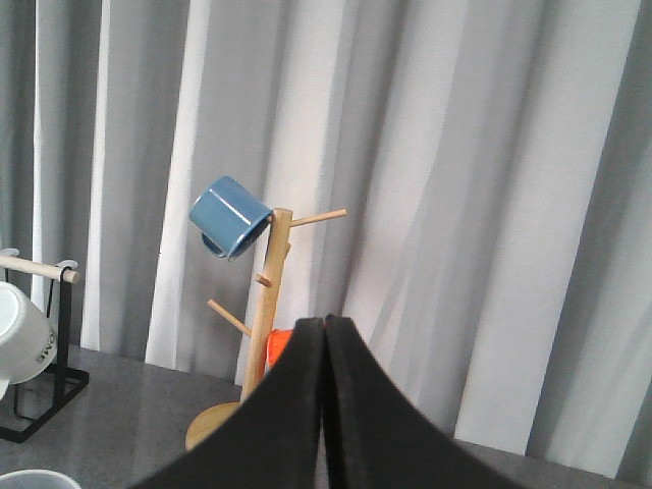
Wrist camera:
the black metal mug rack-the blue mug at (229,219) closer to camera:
The blue mug.
